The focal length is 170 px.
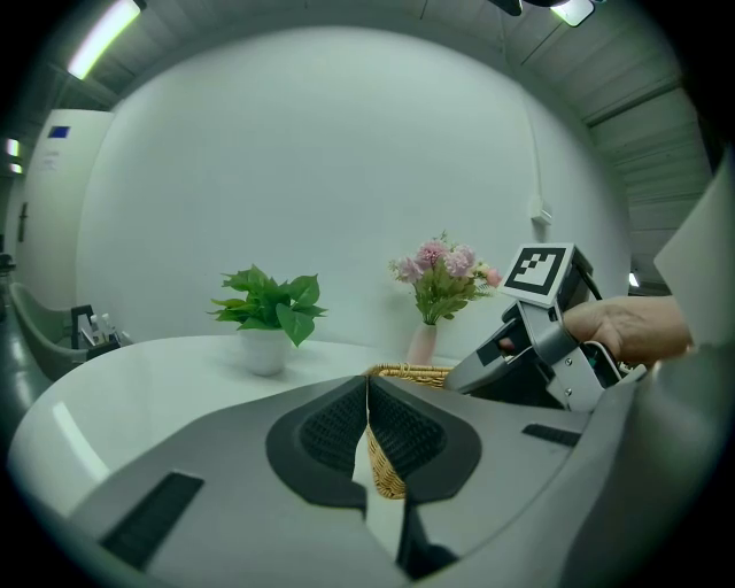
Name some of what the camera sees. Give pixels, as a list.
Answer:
- basket (402, 373)

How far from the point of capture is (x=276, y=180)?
42.0 cm

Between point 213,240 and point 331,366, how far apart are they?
519 millimetres

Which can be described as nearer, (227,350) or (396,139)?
(227,350)

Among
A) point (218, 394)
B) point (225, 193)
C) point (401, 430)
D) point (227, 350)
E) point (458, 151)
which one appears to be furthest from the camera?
point (458, 151)

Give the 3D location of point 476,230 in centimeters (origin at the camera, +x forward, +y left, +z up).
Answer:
(49.0, -35.0, 20.6)

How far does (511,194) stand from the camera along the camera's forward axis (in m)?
0.484

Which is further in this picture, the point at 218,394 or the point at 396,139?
the point at 396,139

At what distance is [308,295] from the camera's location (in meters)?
0.313

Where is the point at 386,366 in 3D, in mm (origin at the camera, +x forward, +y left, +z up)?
(254, -29, -113)

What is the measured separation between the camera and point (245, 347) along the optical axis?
0.256m

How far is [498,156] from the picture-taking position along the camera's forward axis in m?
0.461

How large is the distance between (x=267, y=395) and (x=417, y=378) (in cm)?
24.9

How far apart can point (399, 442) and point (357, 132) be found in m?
0.672

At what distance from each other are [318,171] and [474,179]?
1.651ft

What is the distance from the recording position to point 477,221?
486mm

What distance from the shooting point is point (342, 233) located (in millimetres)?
459

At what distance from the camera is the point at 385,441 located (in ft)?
0.275
